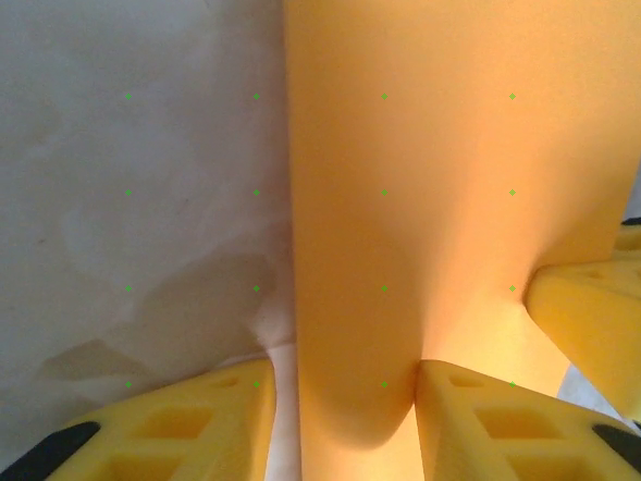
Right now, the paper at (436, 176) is 49 mm from the gripper tips.
